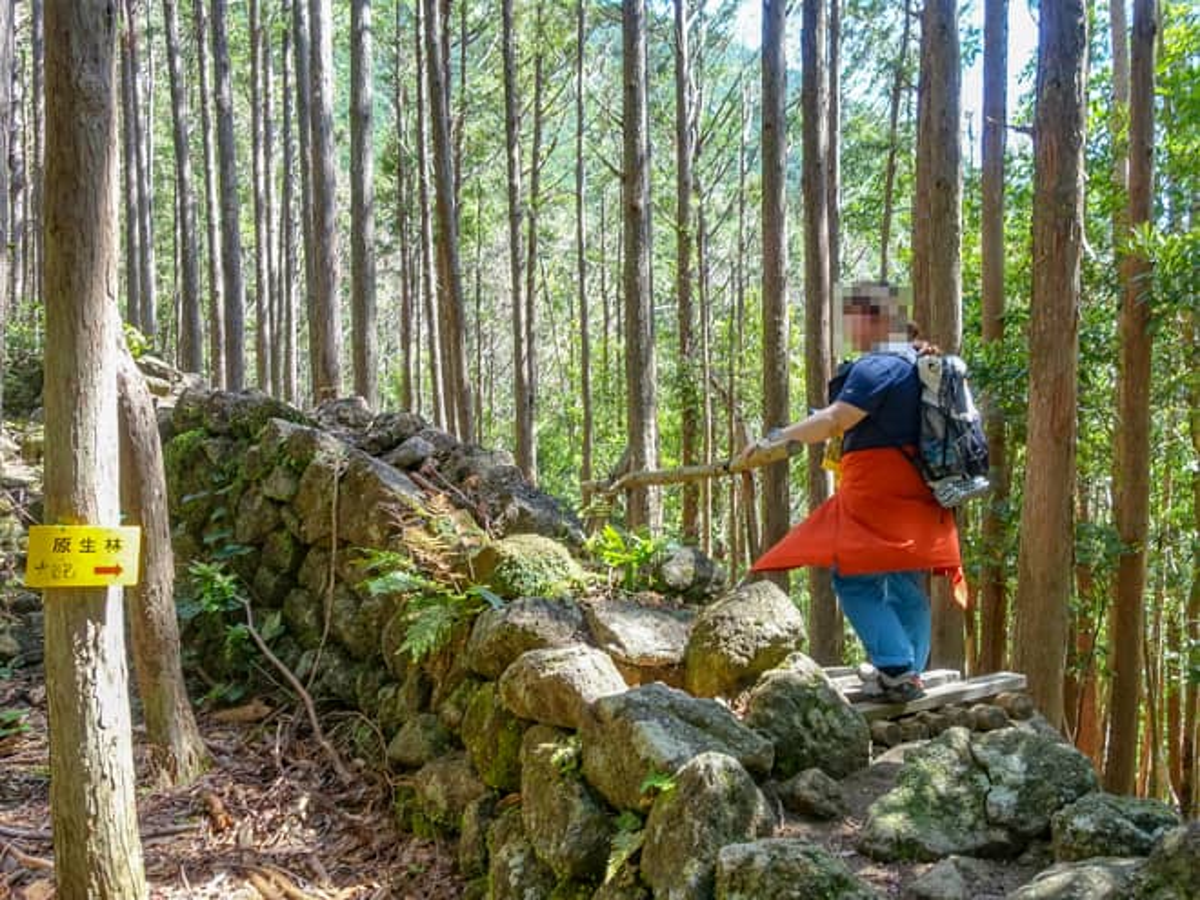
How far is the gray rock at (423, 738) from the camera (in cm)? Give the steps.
Endpoints: (389, 763), (448, 728)
Actual size: about 34.0 cm
Size in the image = sqrt((448 - 389)^2 + (763 - 728)^2) = 69 px
Focal length: about 910 px
Distance = focal length * actual size / size in the image = 910 * 34.0 / 69 = 448.4 cm
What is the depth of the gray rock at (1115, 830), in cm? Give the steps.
Endpoints: (1050, 829), (1181, 820)
Actual size: about 32.9 cm
Size in the image = sqrt((1181 - 1050)^2 + (829 - 820)^2) = 131 px
Distance = focal length * actual size / size in the image = 910 * 32.9 / 131 = 228.5 cm
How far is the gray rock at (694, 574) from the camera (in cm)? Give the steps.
Endpoints: (654, 574), (726, 574)
Actual size: about 37.8 cm
Size in the image = 726 - 654 = 72 px
Distance = focal length * actual size / size in the image = 910 * 37.8 / 72 = 477.8 cm
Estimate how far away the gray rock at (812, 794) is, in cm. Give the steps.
Endpoints: (778, 793), (844, 793)
Actual size: about 21.5 cm
Size in the image = 844 - 778 = 66 px
Distance = focal length * actual size / size in the image = 910 * 21.5 / 66 = 296.4 cm
